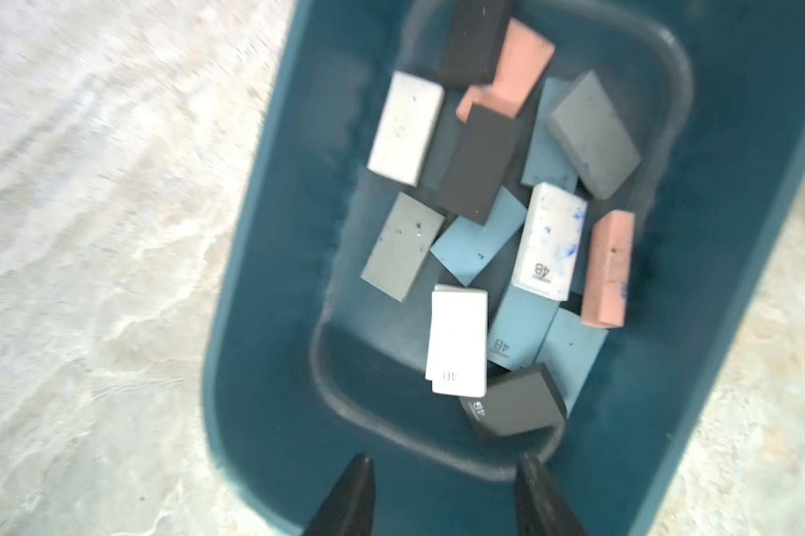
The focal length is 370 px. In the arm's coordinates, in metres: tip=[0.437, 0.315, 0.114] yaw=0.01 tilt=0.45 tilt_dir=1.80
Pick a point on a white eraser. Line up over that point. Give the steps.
White eraser: pixel (456, 342)
Going straight down, the gripper lands at: (464, 383)
Error right in the image ~ -0.004 m
Error up in the image ~ 0.017 m
Image right, in the arm's axes = (cos(yaw), sin(yaw)) = (cos(0.01), sin(0.01)) = (1.000, 0.010)
Image up, in the arm's axes = (-sin(yaw), cos(yaw)) = (-0.010, 1.000)
Move = error right * image right + error up * image up = -0.004 * (1.000, 0.010) + 0.017 * (-0.010, 1.000) = (-0.004, 0.017) m
Goal = tip + move = (0.437, 0.315) + (-0.004, 0.017) = (0.433, 0.332) m
Length of the move = sqrt((-0.004)**2 + 0.017**2) = 0.017 m
Lined up before the move (within 0.02 m)? 0.017 < 0.02, so yes
